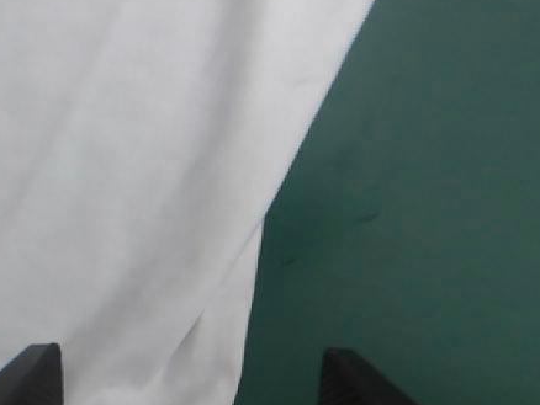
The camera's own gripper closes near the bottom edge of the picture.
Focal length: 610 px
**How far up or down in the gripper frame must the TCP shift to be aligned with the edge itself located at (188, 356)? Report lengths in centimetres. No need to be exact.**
5 centimeters down

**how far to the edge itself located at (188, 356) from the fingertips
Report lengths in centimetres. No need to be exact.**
11 centimeters

